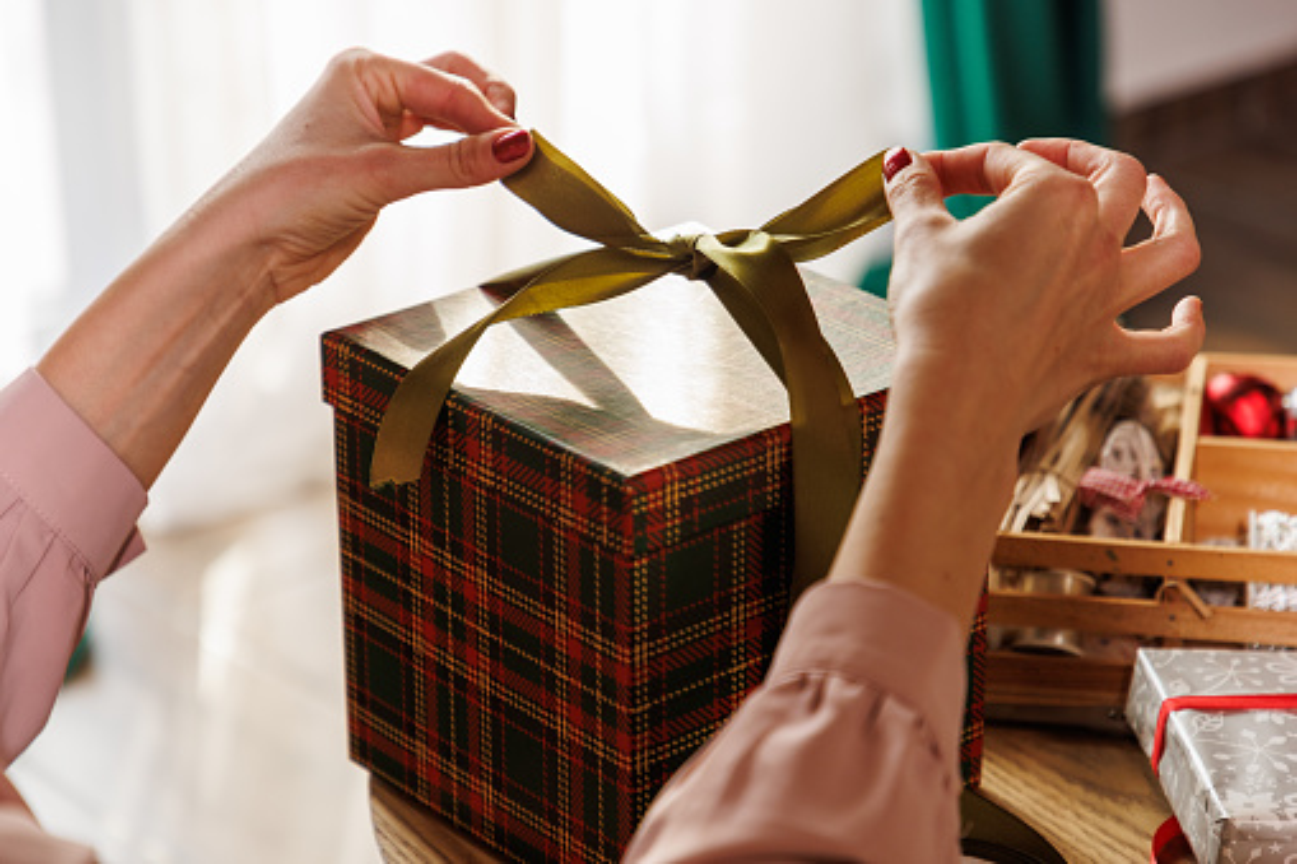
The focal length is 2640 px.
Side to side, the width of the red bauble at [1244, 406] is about 0.05 m.
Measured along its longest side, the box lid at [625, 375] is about 0.27 m.
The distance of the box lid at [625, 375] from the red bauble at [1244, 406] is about 0.49 m.
